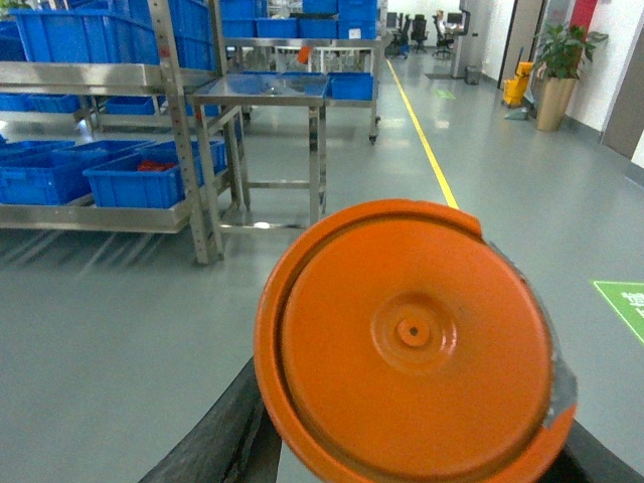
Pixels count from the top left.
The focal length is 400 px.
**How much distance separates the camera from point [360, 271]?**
3 in

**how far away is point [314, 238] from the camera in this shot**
3 in

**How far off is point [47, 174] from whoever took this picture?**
65 in

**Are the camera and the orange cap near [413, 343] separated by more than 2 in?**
yes

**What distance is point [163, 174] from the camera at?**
64 in

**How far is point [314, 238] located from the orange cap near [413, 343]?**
1 in

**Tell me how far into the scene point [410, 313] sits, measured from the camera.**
3 in

